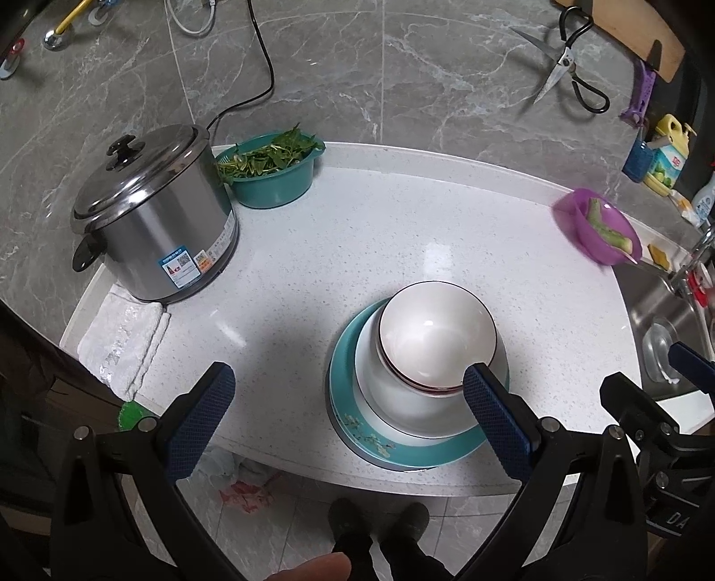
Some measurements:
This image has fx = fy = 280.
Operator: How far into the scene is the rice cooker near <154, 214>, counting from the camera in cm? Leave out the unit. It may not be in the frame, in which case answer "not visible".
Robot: 25.7
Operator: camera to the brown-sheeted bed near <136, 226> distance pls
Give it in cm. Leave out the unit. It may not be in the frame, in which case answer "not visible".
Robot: not visible
